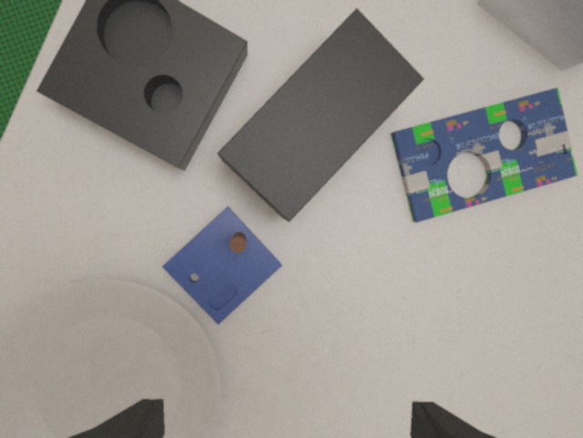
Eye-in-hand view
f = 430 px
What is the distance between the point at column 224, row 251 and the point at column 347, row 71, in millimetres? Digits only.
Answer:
162
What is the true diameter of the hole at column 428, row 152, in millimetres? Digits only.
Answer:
22
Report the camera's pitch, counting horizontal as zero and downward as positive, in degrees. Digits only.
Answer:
84
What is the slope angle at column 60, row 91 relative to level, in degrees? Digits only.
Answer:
0
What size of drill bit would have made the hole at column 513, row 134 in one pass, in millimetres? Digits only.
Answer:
26
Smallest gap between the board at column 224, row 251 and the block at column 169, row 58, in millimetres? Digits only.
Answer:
44
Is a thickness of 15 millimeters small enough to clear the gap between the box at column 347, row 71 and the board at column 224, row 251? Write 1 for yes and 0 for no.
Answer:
1
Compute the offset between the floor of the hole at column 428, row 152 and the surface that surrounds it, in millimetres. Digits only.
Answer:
4
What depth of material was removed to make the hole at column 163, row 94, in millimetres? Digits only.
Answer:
25
